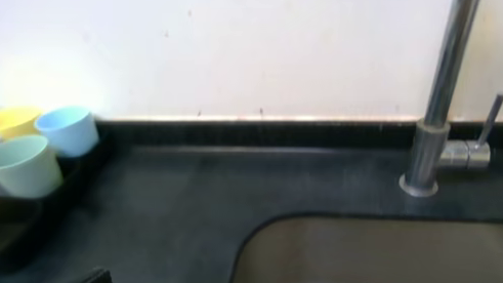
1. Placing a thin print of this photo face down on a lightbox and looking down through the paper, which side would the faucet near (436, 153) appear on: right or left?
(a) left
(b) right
(a)
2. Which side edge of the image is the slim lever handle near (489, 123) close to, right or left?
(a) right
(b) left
(a)
